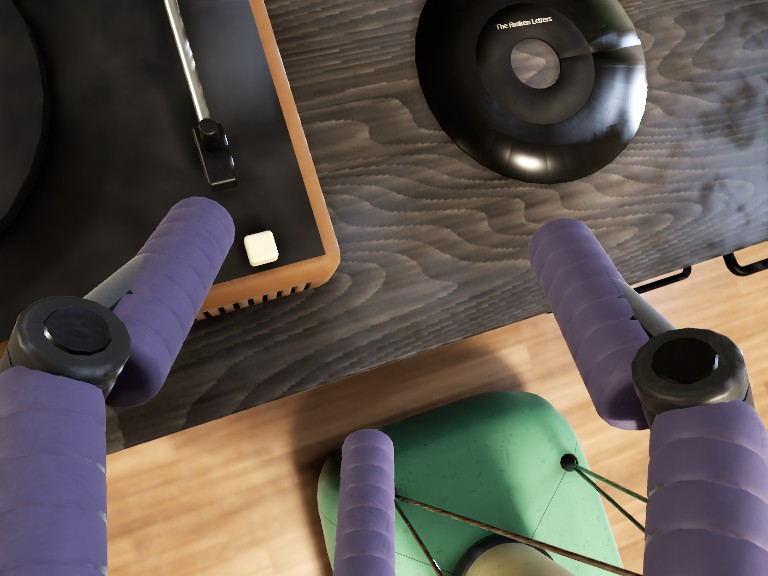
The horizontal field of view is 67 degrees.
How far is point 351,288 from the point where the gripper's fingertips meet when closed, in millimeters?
235

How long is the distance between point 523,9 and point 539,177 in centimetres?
12.3

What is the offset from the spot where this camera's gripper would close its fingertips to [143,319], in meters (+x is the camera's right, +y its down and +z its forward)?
(-0.033, -0.006, -0.044)

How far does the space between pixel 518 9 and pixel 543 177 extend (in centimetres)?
12.3

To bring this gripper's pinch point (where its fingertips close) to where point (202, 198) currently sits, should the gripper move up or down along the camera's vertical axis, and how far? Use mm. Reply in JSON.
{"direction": "up", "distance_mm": 29}

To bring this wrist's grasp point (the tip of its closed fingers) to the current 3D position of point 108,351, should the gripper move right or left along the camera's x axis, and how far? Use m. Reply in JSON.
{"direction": "left", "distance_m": 0.034}

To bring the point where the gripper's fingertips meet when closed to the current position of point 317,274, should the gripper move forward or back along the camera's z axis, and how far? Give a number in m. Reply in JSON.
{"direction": "forward", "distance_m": 0.177}

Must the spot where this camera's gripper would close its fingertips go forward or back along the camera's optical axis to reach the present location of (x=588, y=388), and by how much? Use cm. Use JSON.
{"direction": "back", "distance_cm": 4.0}

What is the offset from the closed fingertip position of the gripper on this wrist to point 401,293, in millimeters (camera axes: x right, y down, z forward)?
(13, -8, 241)

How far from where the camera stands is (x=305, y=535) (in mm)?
1022

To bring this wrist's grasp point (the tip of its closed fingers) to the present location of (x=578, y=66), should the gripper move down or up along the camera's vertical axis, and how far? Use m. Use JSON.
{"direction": "up", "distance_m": 0.169}

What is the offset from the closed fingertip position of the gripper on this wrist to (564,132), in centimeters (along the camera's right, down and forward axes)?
(12.7, -11.9, 27.8)

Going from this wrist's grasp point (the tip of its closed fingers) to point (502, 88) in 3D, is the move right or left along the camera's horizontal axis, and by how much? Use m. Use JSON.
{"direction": "right", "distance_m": 0.083}

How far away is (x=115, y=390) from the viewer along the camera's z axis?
0.276ft

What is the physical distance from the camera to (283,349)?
351mm

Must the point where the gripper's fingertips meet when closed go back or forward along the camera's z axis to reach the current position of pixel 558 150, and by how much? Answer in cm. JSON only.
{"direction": "forward", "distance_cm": 27.5}

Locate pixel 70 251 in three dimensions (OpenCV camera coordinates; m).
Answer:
(-0.148, -0.017, 0.277)

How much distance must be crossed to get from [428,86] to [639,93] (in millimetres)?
159

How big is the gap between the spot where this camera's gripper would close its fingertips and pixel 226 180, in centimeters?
16.9

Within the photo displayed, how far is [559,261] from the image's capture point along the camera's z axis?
109mm
